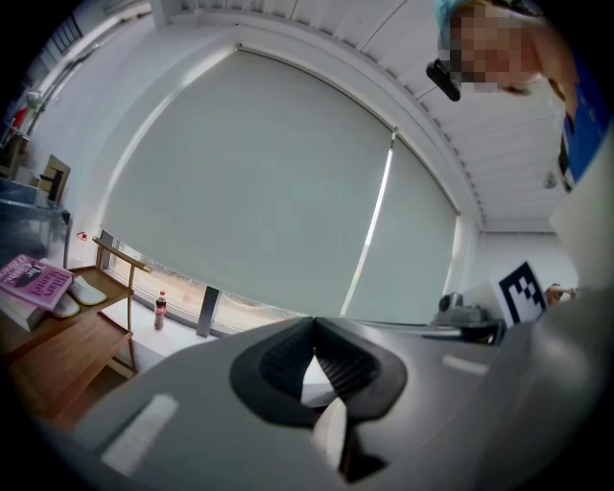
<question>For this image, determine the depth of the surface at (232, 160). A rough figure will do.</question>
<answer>Approximately 67 cm.</answer>
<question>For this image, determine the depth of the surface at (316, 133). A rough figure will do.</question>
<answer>Approximately 84 cm.</answer>
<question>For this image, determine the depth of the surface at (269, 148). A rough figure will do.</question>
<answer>Approximately 74 cm.</answer>
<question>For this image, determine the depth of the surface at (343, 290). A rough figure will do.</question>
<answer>Approximately 94 cm.</answer>
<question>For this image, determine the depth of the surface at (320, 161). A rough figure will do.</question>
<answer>Approximately 86 cm.</answer>
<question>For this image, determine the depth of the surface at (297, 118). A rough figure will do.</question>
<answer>Approximately 79 cm.</answer>
